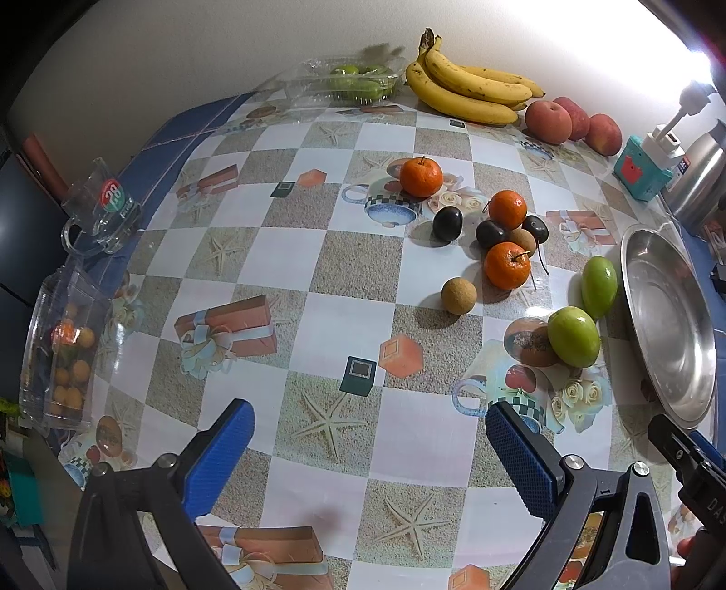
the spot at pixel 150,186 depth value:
0.30m
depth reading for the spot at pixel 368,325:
0.20m
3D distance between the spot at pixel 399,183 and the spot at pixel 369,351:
0.17m
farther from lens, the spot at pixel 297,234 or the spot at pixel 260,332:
the spot at pixel 297,234
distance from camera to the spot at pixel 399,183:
0.25m
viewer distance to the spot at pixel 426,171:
0.21m
